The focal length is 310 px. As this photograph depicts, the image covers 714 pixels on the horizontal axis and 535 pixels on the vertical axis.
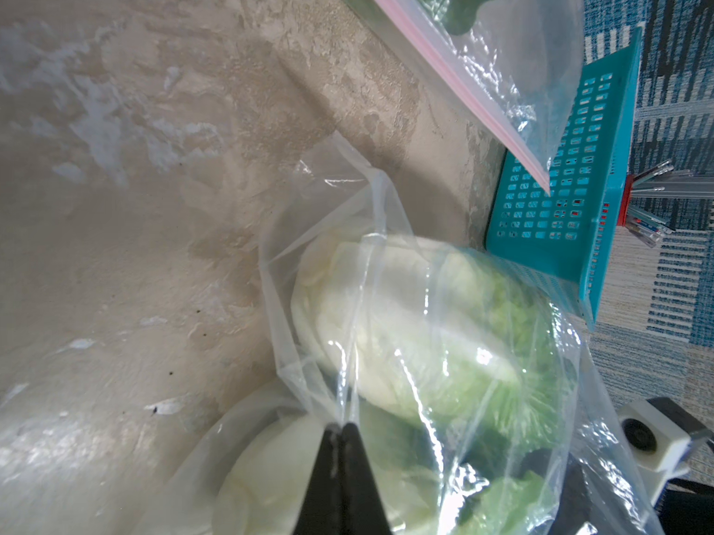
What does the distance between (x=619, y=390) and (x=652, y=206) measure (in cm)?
37.4

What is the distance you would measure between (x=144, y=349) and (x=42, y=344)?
29 mm

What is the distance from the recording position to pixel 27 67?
0.268 feet

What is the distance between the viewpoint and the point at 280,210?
0.498ft

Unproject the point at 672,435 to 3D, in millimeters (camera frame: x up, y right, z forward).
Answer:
(-106, 212, 225)

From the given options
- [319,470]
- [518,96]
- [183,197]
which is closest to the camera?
[319,470]

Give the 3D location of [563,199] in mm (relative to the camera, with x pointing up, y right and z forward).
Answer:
(64, 205, 323)

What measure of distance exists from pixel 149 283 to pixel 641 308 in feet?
2.883

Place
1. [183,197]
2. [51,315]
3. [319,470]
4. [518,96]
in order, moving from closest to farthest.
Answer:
[319,470]
[51,315]
[183,197]
[518,96]

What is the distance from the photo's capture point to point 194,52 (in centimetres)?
11.3

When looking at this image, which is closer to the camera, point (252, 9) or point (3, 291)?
point (3, 291)

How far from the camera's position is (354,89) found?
0.176m

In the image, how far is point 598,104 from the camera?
12.60 inches

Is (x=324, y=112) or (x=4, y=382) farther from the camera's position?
(x=324, y=112)

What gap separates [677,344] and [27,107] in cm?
92.0

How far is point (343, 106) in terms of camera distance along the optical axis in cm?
17.2

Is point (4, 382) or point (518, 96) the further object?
point (518, 96)

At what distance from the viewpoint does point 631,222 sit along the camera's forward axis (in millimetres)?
593

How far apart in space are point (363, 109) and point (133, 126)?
0.122 metres

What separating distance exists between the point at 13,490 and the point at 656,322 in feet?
2.983

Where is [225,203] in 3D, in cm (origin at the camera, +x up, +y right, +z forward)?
(2.6, -5.7, 13.1)

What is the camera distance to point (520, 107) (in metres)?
0.165

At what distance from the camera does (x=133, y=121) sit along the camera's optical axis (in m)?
0.102
